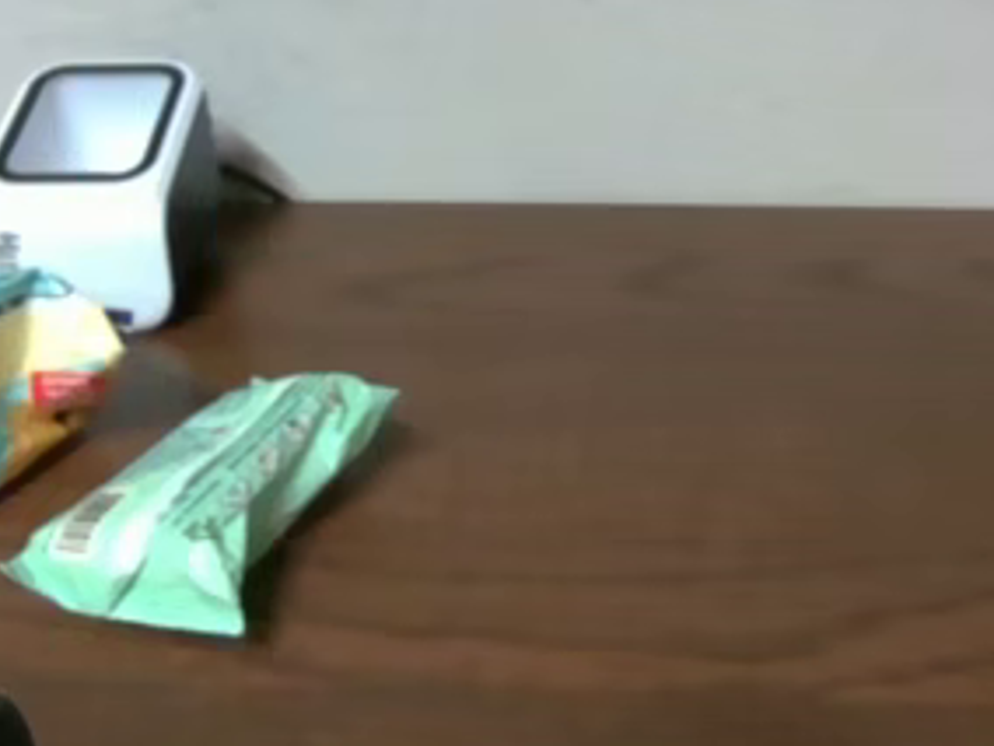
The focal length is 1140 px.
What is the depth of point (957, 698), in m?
0.312
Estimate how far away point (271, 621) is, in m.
0.342
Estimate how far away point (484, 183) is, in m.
0.606
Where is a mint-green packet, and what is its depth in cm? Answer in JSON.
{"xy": [145, 555], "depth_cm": 32.7}
